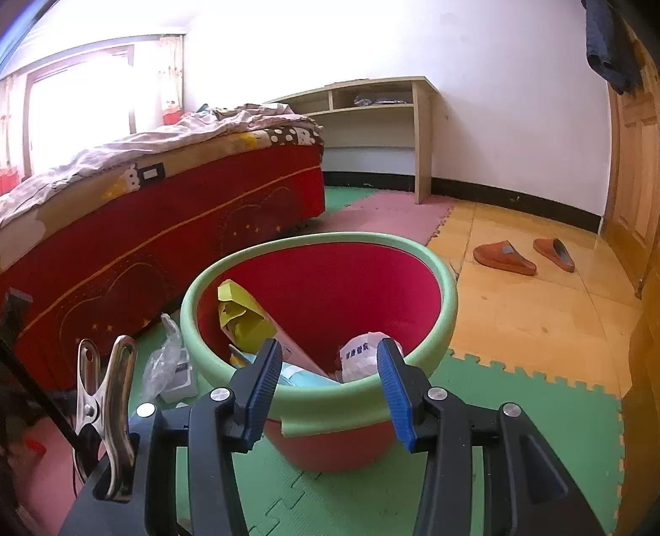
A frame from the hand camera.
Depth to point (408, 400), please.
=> 7.5 cm
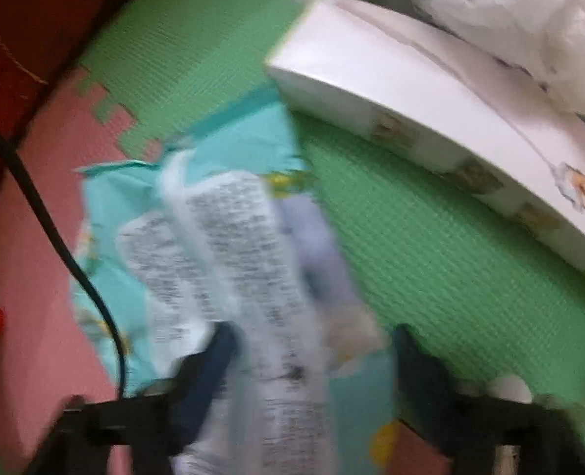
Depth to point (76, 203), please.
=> 16.4 cm
